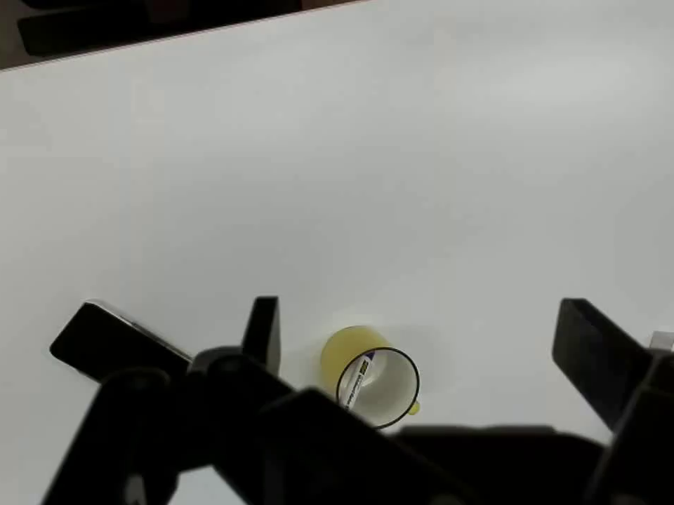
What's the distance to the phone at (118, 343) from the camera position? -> 0.542 meters.
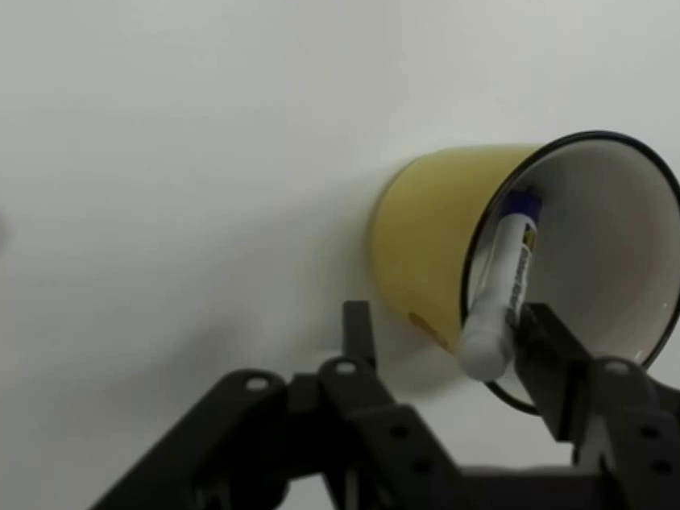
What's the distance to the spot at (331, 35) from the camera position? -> 0.235 meters.
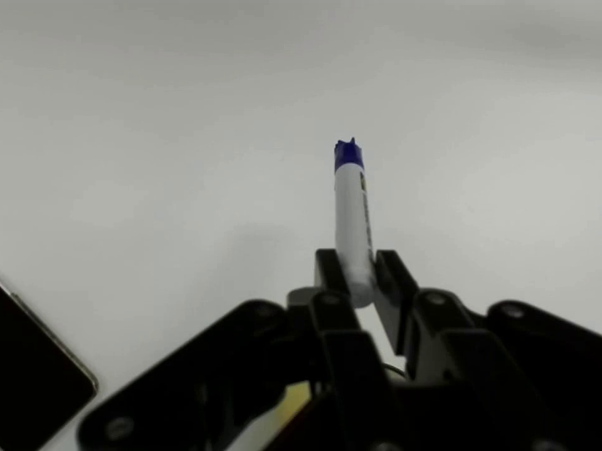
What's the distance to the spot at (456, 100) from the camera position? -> 0.462 meters.
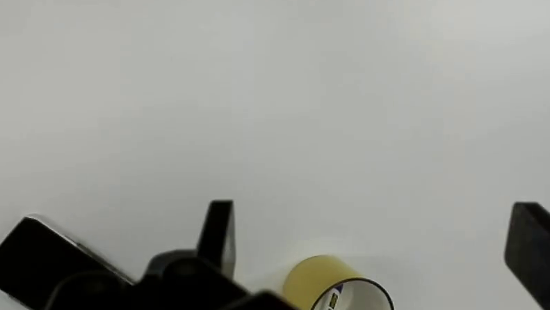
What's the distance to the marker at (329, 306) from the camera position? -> 0.510 meters.
